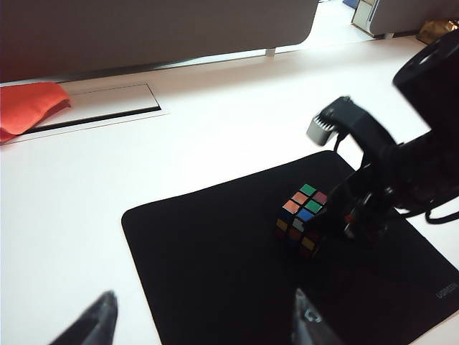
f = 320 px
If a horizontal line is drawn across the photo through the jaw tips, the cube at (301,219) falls above it.
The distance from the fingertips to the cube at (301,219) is 294 millimetres.
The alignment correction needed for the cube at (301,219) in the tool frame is 83 millimetres right and 150 millimetres down.
